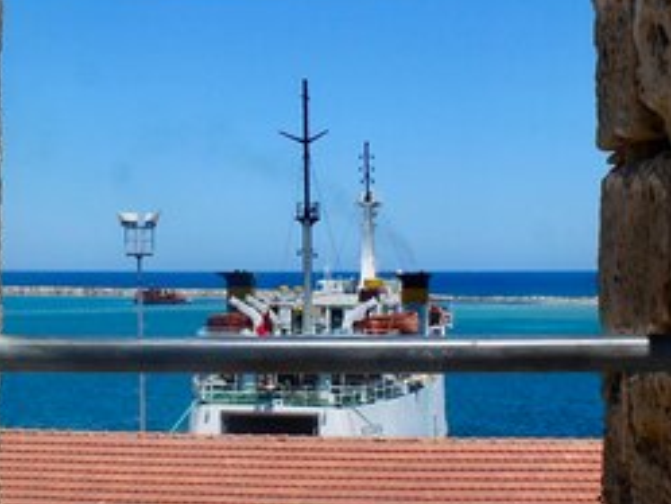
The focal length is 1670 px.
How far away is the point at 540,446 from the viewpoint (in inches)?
232

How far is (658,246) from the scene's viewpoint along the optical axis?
3.72 metres

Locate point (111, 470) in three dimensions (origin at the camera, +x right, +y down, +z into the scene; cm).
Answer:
(-76, 74, 566)

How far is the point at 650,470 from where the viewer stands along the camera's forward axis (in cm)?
385

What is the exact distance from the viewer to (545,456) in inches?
231

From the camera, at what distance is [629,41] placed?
3959 mm

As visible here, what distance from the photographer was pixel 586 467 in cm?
566

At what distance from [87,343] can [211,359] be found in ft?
0.77

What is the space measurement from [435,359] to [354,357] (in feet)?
0.52

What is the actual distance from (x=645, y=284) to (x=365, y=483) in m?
2.03

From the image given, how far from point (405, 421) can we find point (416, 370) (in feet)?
53.2

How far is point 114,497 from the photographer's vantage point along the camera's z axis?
18.2ft

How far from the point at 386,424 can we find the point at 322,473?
1291 centimetres

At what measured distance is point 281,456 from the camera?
5963 mm

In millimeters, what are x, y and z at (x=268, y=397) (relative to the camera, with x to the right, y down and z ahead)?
(-725, 1550, 17976)

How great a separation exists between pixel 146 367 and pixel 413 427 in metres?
16.5

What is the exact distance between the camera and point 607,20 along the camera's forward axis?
4176 millimetres

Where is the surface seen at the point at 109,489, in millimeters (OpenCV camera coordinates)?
(-755, 788, 5586)
